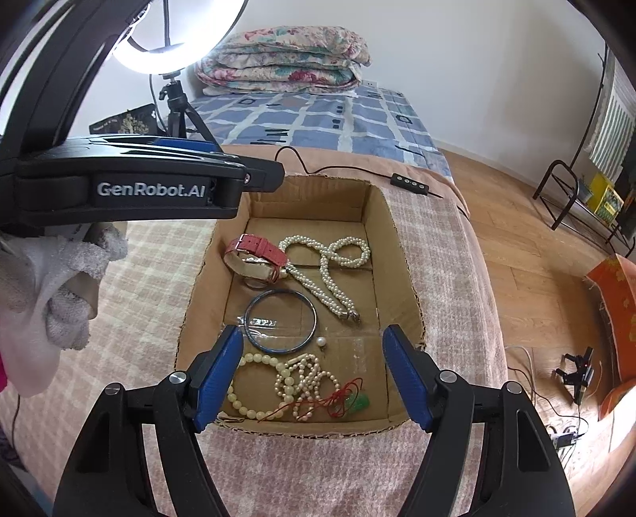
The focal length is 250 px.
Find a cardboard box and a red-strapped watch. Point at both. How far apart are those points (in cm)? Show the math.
Cardboard box: at (323, 208), depth ≈ 30.3 cm
Red-strapped watch: at (270, 259), depth ≈ 21.2 cm
Offset across the image ≈ 8.2 cm
Depth offset = 30.3 - 21.2 = 9.1 cm
Total distance = √(offset across the image² + depth offset²) = √(8.2² + 9.1²) = 12.2 cm
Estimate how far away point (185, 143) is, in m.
0.141
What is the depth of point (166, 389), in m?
0.065
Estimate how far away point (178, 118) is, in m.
0.277
